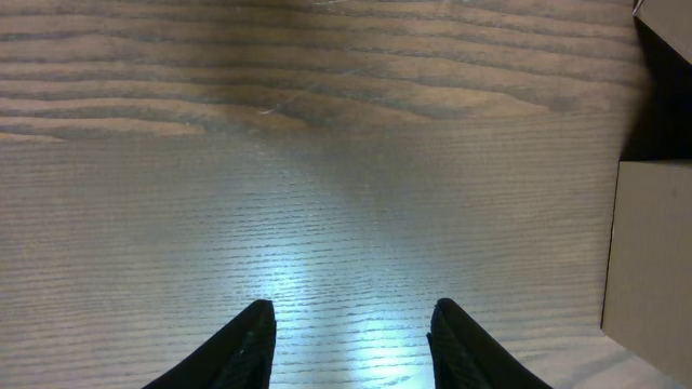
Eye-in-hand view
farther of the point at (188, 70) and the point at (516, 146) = the point at (516, 146)
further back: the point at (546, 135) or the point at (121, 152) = the point at (546, 135)
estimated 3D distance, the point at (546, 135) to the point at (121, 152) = 26.7cm
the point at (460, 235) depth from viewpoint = 24.0cm
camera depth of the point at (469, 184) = 23.4cm
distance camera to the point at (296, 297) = 23.2cm
